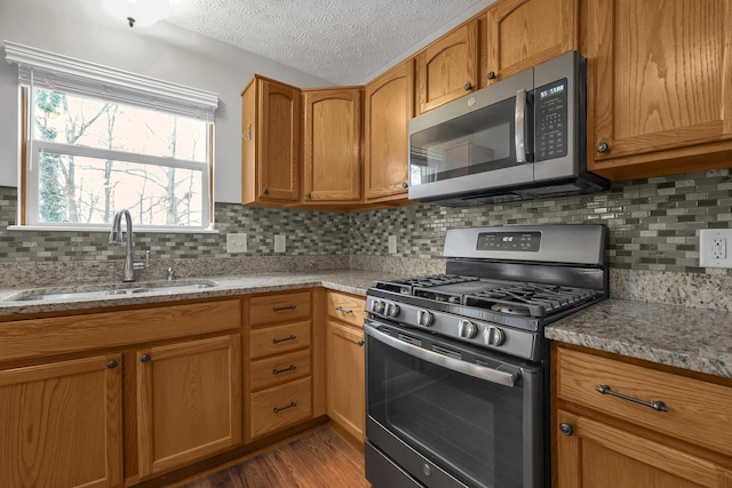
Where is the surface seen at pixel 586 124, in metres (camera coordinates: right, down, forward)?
(0.79, -0.43, 1.21)

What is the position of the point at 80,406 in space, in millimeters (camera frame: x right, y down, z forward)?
(-1143, 650, 1349)

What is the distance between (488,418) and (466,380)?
0.42ft

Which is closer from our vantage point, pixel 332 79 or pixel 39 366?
pixel 39 366

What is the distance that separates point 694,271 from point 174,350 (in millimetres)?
2096

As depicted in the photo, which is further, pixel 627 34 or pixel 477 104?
pixel 477 104

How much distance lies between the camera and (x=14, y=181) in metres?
1.70

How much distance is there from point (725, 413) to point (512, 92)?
1164mm

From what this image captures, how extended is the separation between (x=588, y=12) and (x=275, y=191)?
1768 mm

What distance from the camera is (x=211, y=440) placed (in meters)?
1.64

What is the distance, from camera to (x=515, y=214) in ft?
5.60

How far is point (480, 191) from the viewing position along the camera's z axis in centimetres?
153

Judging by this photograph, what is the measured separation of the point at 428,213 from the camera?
2.16 meters

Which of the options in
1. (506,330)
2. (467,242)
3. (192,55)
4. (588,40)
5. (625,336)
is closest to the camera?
(625,336)

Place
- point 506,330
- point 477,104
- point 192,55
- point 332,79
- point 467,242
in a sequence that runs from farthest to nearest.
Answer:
point 332,79 > point 192,55 > point 467,242 > point 477,104 > point 506,330

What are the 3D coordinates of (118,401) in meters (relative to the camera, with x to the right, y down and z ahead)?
(-1.04, 0.66, 1.41)

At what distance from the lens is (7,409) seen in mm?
1238

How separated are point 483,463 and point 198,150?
7.77ft

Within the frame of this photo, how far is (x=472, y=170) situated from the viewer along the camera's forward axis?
1.50 m

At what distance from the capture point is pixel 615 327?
3.04 feet

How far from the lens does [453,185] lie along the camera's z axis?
1.57 meters

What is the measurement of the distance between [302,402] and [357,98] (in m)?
1.91
